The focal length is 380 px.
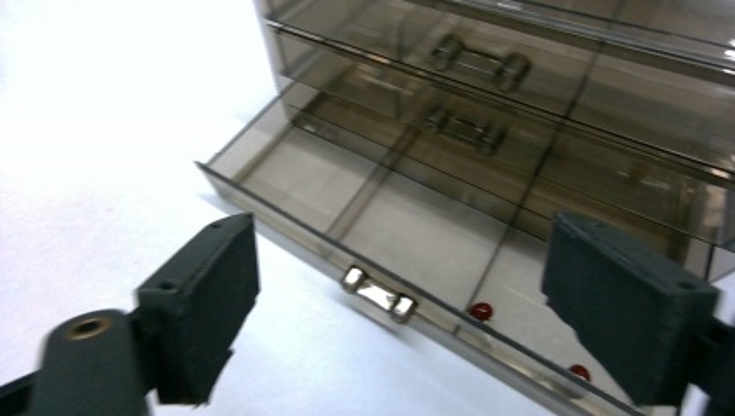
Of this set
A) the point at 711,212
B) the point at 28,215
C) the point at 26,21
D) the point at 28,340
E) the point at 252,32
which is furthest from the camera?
the point at 26,21

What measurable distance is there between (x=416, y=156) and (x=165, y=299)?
0.167 metres

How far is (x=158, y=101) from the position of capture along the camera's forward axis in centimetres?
27.1

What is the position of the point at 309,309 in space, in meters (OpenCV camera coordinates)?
(-0.027, 0.048, 0.176)

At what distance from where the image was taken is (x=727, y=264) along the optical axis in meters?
0.144

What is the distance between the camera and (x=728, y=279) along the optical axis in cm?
17.0

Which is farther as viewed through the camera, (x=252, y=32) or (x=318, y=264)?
(x=252, y=32)

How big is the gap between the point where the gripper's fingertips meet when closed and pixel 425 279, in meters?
0.077

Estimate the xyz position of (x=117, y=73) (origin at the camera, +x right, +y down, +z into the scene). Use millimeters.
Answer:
(-196, -105, 294)

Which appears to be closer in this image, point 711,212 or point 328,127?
point 711,212

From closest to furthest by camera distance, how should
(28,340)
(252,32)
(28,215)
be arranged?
(28,340)
(28,215)
(252,32)

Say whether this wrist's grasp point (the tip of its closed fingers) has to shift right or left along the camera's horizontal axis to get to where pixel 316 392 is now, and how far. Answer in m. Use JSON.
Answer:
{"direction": "left", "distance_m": 0.030}

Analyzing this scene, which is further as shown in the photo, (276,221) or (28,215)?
(28,215)

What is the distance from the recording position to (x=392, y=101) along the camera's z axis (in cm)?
18.2

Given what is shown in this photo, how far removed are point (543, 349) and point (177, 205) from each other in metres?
0.202

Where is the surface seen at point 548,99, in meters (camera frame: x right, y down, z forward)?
(0.067, -0.040, 0.139)

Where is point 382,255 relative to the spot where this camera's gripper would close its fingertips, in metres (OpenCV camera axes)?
(-0.001, 0.018, 0.078)

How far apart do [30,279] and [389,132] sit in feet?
0.673

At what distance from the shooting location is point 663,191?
14.1 cm

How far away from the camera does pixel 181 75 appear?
28.6 cm

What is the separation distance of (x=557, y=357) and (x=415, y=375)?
0.060 m

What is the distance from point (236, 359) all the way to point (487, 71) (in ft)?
0.522

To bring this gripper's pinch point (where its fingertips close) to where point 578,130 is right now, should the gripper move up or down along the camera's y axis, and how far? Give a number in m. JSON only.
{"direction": "up", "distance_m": 0.036}

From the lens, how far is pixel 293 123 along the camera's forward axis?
0.241 m

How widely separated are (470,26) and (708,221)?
0.114 metres

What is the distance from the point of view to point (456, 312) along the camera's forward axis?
14.1cm

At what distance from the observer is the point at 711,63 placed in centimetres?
11.1
